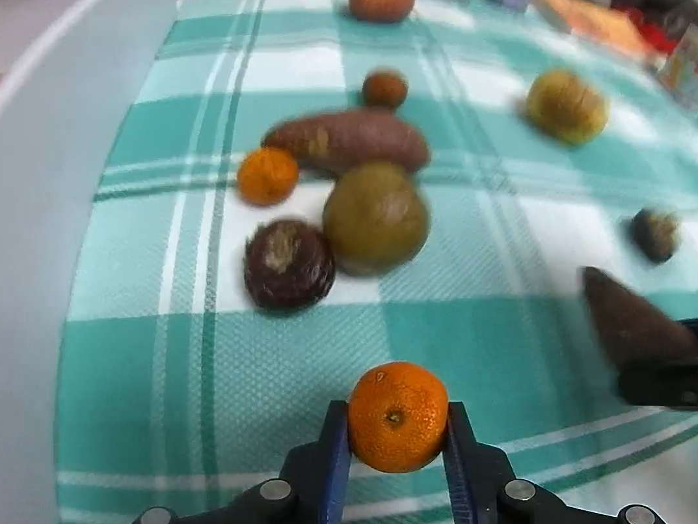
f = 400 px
less depth (the dark wrinkled fruit at pixel (288, 265) vs the lighter sweet potato at pixel (350, 143)): the dark wrinkled fruit
the large green-brown fruit at pixel (376, 218) aperture needed: 4.6 cm
the mandarin at pixel (397, 426) real width: 2.7 cm
the large green-brown fruit at pixel (376, 218) depth from viewpoint: 16.2 cm
depth order the checked tablecloth at pixel (242, 335) vs the mandarin at pixel (397, 426) - farther: the checked tablecloth
